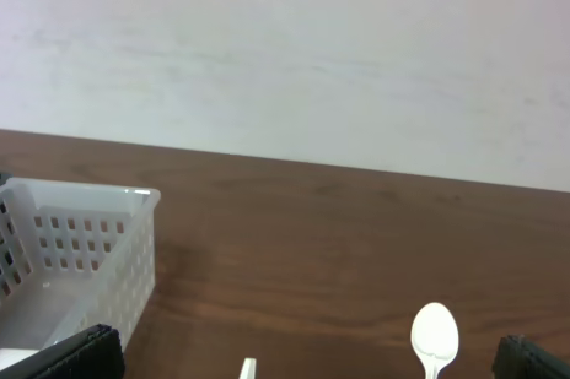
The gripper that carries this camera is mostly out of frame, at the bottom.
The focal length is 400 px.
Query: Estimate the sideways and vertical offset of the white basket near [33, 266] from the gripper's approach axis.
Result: 23.6 cm to the left / 11.0 cm down
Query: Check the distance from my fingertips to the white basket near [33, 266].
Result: approx. 34.1 cm
